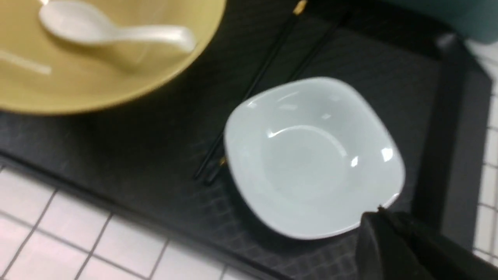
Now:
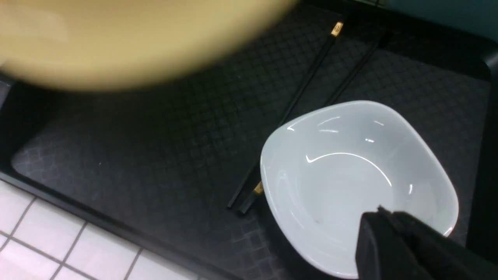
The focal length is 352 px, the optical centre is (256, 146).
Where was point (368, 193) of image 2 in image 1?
[323, 164]
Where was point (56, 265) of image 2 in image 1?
[29, 229]
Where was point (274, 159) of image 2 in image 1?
[237, 132]
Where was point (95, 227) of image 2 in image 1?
[66, 194]
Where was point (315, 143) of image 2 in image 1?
[276, 117]
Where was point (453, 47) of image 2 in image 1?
[409, 27]
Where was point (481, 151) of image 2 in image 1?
[426, 126]
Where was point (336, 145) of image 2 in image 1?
[296, 119]
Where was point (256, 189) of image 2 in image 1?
[221, 161]
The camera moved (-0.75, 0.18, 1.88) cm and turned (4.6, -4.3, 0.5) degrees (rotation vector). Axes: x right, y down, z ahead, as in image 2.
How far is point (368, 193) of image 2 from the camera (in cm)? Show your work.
Match in image 1: (323, 164)
Lens distortion: small
Corrected for the turn = (323, 164) rotated by (-4.6, 4.3, -0.5) degrees = (352, 192)
Disparity in x = 352 - 368 = -16 px
Pixels from centre = 352 - 256 = 96 px
Depth = (focal length · move right - pixels from centre · move ahead) / disparity = (352 · (-0.75) - 96 · 1.88) / (-16) = (-264 - 180.48) / (-16) = -444.48 / (-16) = 27.8 cm
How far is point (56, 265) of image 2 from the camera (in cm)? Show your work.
Match in image 1: (29, 229)
Lens distortion: small
Corrected for the turn = (29, 229) rotated by (-4.6, 4.3, -0.5) degrees = (61, 257)
Disparity in y = 257 - 265 = -8 px, too small to triangulate
Depth ≈ 26.2 cm
